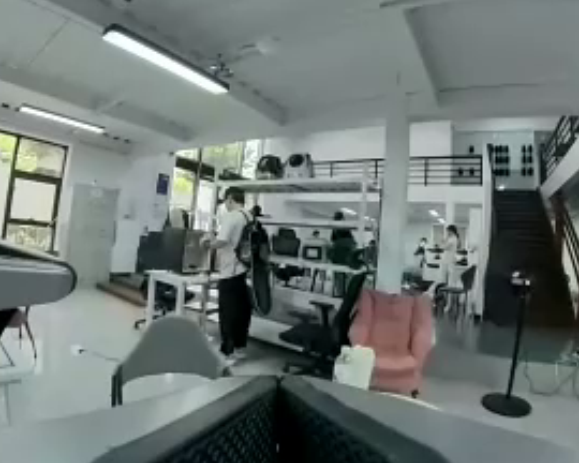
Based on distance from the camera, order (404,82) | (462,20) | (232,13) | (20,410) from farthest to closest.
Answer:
(404,82) → (232,13) → (462,20) → (20,410)

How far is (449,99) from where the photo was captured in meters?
2.99

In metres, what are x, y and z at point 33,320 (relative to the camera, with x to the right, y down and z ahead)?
(-3.114, 1.115, 3.283)

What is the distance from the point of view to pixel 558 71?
87.44 inches

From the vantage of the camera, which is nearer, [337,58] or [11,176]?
[337,58]

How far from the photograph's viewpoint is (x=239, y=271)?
9.665 feet

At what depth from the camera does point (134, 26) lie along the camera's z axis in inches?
89.29

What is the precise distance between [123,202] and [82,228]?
2.748 feet

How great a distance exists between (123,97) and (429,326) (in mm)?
4451

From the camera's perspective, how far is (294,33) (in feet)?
7.89

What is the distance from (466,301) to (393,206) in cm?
257.4

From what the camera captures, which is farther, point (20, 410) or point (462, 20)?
point (462, 20)

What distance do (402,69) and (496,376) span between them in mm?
3014

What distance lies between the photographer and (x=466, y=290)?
444.3 centimetres

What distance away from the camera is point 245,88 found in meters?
3.47

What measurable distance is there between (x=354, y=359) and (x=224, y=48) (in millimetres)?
2801

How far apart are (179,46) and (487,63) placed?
2793 mm

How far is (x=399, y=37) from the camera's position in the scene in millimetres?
2017

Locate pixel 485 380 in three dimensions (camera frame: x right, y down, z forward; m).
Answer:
(1.876, 1.431, 2.719)

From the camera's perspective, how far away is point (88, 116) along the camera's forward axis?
4231 mm

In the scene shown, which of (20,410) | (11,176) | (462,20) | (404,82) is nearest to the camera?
(20,410)

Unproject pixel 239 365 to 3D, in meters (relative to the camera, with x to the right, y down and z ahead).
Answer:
(-0.463, 1.251, 2.893)

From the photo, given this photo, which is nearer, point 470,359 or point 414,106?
point 470,359
